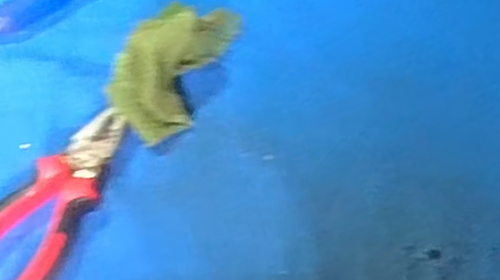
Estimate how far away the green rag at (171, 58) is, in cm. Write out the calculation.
Edge pixels: (218, 9), (147, 146)
Physical span ≈ 10.1 cm
Span in the image = √((218 - 147)² + (146 - 9)²) = 154 px
Focal length ≈ 690 px
Depth = focal length × physical span / span in the image = 690 × 10.1 / 154 = 45.3 cm
